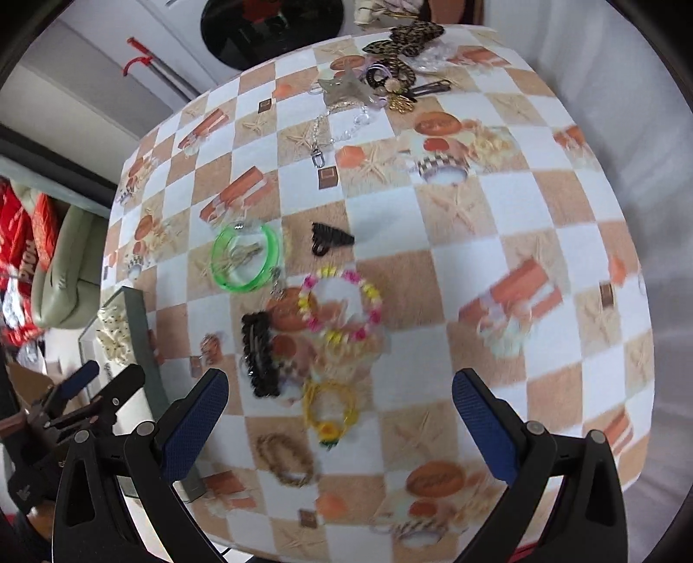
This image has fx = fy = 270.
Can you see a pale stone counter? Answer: no
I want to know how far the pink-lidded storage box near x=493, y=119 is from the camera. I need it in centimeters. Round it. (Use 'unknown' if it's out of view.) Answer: unknown
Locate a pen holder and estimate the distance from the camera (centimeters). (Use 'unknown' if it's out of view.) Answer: unknown
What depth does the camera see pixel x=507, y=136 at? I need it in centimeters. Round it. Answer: about 21cm
